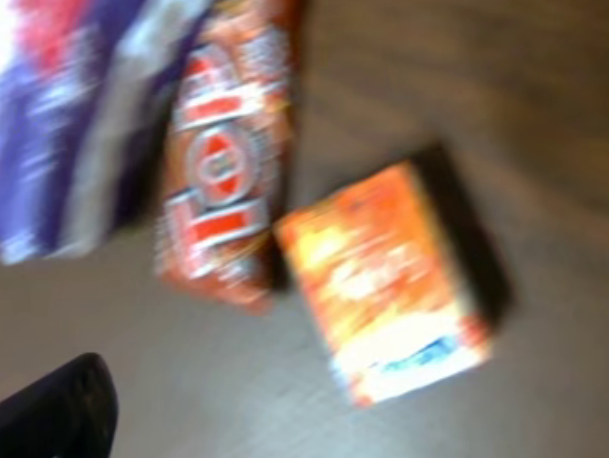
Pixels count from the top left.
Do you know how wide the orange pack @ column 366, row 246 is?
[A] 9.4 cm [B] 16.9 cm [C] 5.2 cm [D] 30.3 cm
C
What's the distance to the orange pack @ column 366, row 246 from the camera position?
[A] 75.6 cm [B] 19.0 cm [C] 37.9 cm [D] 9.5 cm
B
